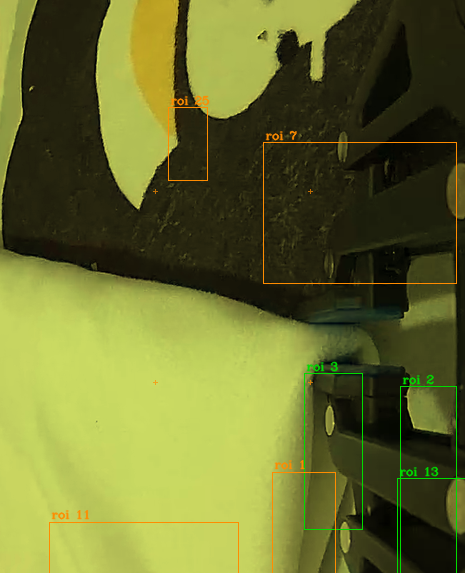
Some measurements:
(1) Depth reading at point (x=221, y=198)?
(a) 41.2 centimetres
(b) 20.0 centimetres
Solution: (b) 20.0 centimetres
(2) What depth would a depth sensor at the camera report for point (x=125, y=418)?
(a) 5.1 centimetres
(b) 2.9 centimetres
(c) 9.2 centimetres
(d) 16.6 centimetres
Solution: (d) 16.6 centimetres
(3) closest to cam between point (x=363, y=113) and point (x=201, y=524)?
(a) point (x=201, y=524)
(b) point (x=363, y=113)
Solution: (b) point (x=363, y=113)
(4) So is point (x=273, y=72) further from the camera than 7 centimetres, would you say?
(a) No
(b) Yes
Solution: (b) Yes
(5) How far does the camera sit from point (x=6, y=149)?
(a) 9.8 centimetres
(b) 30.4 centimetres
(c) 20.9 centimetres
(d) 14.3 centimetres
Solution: (b) 30.4 centimetres
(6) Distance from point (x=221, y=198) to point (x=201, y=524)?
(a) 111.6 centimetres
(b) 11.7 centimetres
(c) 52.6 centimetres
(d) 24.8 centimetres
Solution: (b) 11.7 centimetres
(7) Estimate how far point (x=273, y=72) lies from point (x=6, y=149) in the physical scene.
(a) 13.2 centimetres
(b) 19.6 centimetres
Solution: (b) 19.6 centimetres
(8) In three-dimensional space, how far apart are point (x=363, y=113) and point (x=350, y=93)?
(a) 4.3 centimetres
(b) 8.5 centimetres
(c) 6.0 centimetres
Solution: (b) 8.5 centimetres
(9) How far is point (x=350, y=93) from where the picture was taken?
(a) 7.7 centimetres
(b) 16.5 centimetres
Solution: (b) 16.5 centimetres
